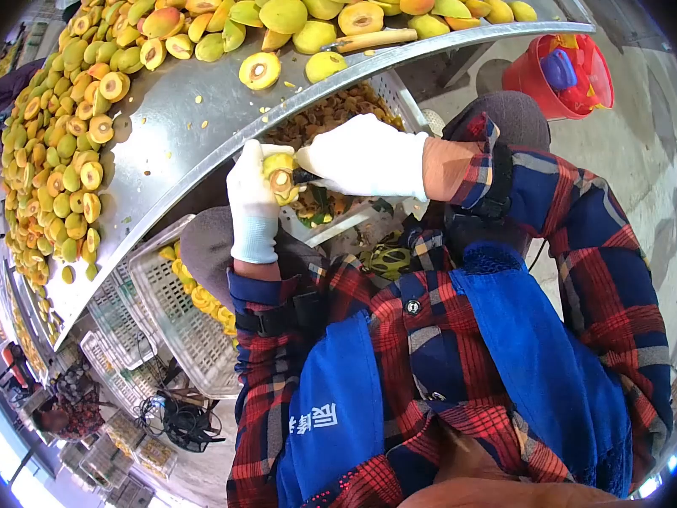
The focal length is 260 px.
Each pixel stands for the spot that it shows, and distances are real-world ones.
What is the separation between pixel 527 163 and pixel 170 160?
1.681ft

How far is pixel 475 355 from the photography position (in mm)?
161

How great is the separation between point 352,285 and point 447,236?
148mm

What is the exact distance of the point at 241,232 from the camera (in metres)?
0.27

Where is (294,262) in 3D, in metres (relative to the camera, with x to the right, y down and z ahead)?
(-0.068, 0.013, 0.398)

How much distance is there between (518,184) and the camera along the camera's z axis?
0.18 m

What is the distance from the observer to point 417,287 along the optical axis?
243 millimetres

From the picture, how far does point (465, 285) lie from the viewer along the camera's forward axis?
0.649 feet

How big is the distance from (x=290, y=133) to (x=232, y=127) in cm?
29.5

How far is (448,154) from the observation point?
208mm

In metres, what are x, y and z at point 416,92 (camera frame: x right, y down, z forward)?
(0.227, -0.472, 0.628)

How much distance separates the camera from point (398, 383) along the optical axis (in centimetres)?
18.4

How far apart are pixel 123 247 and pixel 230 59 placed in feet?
1.31

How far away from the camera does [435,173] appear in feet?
0.70

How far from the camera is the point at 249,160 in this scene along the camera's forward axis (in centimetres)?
25.5

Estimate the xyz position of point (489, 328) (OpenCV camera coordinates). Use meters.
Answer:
(0.107, 0.052, 0.156)
